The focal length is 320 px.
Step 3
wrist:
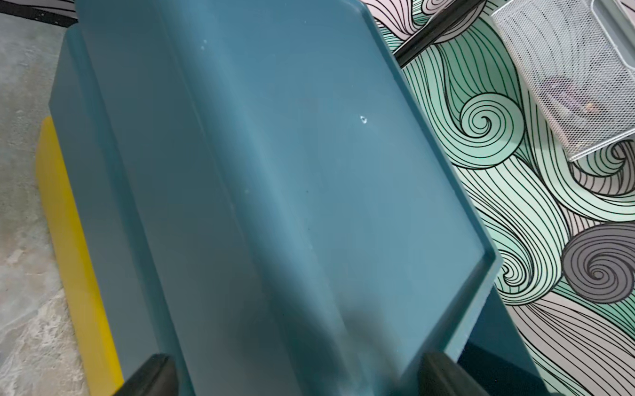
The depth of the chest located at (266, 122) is 4.5 inches.
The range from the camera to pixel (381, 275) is 5.0 inches.
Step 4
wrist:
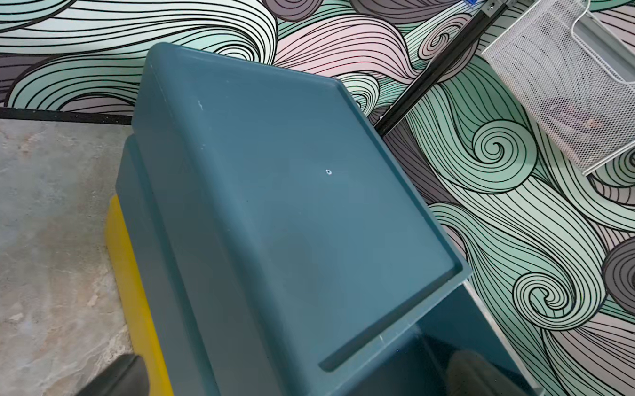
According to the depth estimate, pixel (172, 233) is 7.8 inches from the camera.
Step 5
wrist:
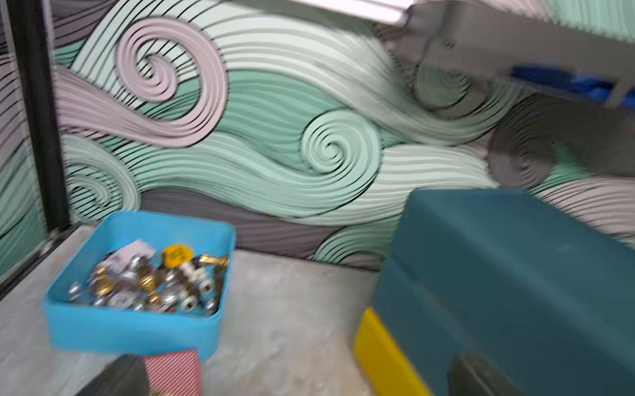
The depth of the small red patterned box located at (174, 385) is 12.6 inches.
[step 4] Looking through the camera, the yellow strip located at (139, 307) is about 10.3 inches away.
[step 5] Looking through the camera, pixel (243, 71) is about 18.3 inches away.
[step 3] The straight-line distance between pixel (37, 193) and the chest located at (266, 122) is 9.8 inches.
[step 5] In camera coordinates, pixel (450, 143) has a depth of 21.5 inches.
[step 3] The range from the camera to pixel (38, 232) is 9.2 inches.
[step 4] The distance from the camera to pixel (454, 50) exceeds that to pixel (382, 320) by 21.4 inches.
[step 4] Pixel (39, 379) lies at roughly 9.7 inches from the camera.
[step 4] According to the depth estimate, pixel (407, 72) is 29.2 inches from the camera.
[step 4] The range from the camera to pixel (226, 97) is 7.9 inches.
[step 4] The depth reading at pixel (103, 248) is 12.8 inches.
